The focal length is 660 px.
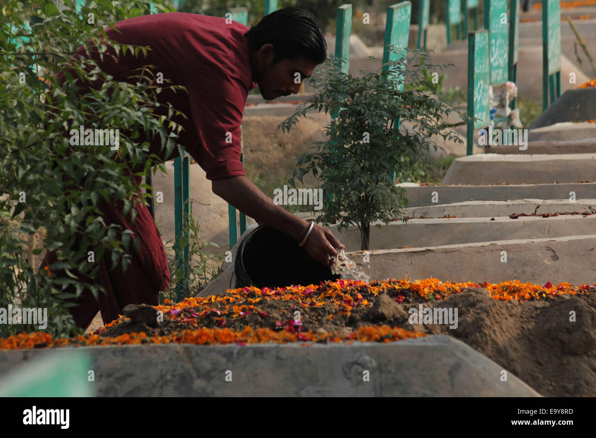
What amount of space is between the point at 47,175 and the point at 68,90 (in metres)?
0.37

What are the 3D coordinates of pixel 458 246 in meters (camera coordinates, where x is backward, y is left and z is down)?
(-3.90, -0.94, 0.16)

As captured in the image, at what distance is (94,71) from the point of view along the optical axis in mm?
2219

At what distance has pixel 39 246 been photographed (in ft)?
15.7

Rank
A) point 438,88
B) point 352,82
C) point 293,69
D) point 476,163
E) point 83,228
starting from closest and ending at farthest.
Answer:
1. point 83,228
2. point 293,69
3. point 352,82
4. point 476,163
5. point 438,88

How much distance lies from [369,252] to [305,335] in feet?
5.68

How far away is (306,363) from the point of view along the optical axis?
6.61 feet

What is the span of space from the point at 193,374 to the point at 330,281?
1297 mm

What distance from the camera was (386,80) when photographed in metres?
4.23

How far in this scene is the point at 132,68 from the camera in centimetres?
270

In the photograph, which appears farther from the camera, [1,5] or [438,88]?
[438,88]

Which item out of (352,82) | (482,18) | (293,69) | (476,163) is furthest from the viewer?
(482,18)

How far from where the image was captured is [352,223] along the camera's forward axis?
14.3 feet

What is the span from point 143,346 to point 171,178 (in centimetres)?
472

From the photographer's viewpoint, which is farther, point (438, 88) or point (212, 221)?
point (438, 88)

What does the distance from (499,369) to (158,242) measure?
1556mm

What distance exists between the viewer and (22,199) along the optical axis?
7.14ft

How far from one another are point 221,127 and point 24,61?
746 millimetres

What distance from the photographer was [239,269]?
3191mm

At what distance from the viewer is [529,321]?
2592 mm

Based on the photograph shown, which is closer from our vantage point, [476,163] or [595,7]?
[476,163]

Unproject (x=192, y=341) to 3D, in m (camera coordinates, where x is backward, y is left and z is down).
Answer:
(-2.14, 0.34, 0.39)
